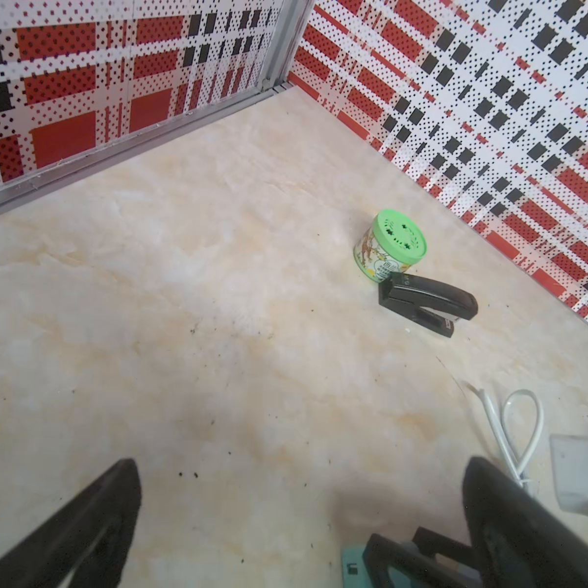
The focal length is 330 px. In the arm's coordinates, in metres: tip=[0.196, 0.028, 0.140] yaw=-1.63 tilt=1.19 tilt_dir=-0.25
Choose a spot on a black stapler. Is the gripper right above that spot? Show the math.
Black stapler: pixel (406, 292)
Going straight down, the gripper lands at: (195, 531)
Offset right in the image ~ 0.178 m
Offset up in the image ~ 0.202 m
Image right, in the arm's axes = (cos(yaw), sin(yaw)) = (cos(-1.63), sin(-1.63)) = (-0.059, -0.998)
Image up, in the arm's axes = (-sin(yaw), cos(yaw)) = (0.998, -0.059)
Move = offset right * image right + offset up * image up = 0.178 * (-0.059, -0.998) + 0.202 * (0.998, -0.059) = (0.191, -0.190) m
Goal = tip + move = (0.196, 0.028) + (0.191, -0.190) = (0.387, -0.162) m
Length of the move = sqrt(0.191**2 + (-0.190)**2) = 0.269 m
Lined up (within 0.02 m)? 0.269 >= 0.02, so no
